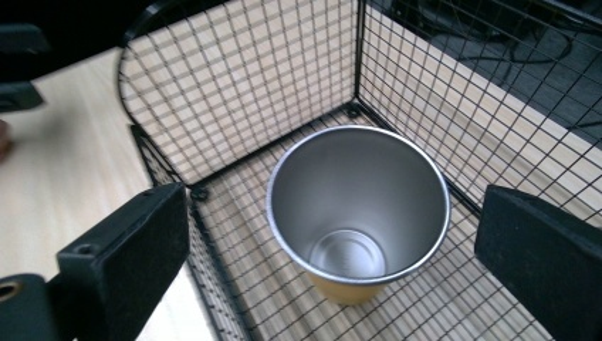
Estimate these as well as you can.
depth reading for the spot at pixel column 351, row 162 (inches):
8
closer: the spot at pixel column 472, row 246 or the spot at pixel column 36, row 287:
spot at pixel column 36, row 287
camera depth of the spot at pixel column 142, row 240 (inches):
3
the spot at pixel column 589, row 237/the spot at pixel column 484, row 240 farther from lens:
spot at pixel column 484, row 240
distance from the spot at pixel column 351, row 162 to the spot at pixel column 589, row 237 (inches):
5
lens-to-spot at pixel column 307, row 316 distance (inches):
9
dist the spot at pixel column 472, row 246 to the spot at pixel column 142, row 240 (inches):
10
